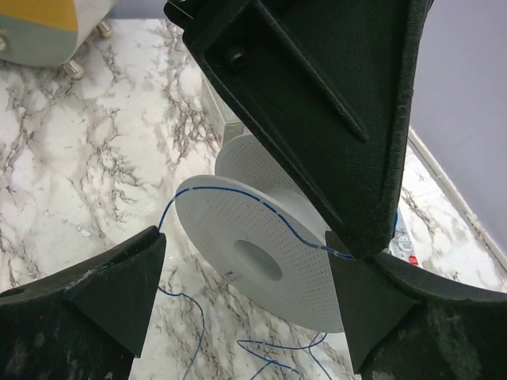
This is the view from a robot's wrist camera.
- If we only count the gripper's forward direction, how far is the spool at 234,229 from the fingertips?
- 7.1 centimetres ahead.
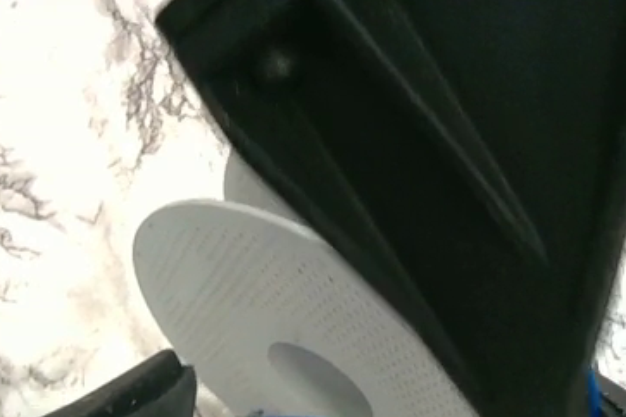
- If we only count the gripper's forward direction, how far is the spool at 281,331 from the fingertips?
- 8.0 centimetres ahead.
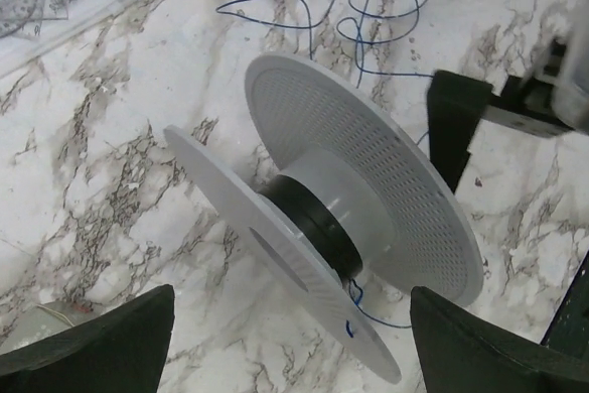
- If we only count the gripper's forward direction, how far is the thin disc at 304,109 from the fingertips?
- 10.4 centimetres ahead.
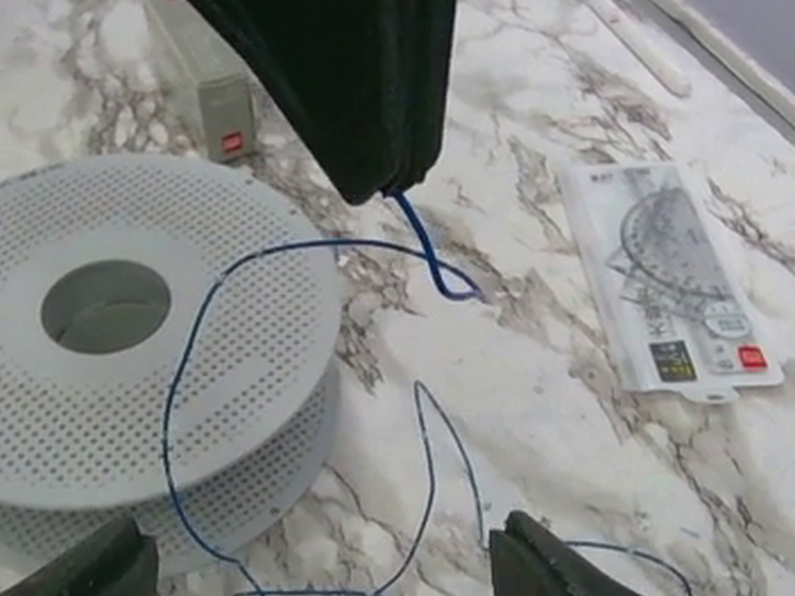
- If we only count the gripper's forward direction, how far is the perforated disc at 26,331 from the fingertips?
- 18.2 centimetres ahead.
